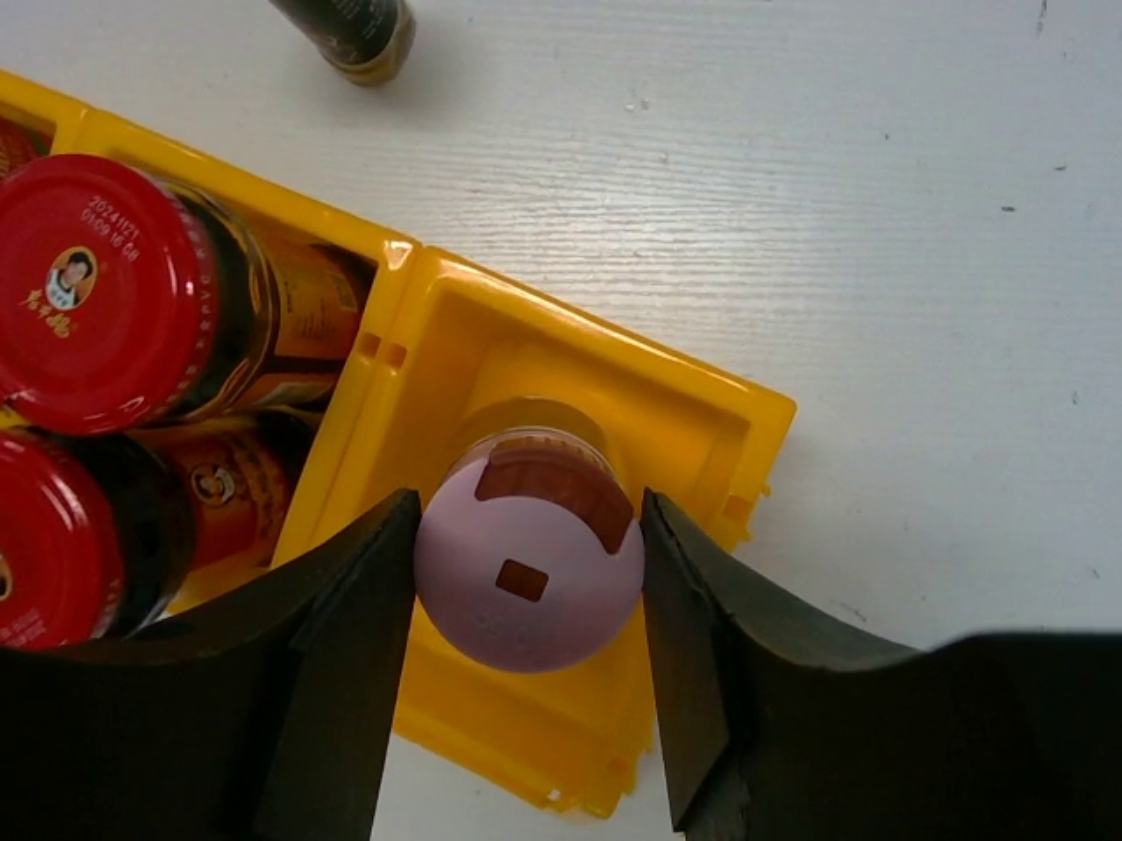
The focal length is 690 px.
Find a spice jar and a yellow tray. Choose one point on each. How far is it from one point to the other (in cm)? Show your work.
Spice jar: pixel (149, 305), depth: about 15.4 cm
Yellow tray: pixel (465, 354), depth: about 25.5 cm
Difference across the image: about 5.8 cm
Depth difference = 25.5 - 15.4 = 10.1 cm
Distance = sqrt(difference across the image^2 + depth difference^2) = sqrt(5.8^2 + 10.1^2) = 11.6 cm
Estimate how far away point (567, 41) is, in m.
0.270
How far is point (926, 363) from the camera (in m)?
0.259
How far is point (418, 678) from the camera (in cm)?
27.1
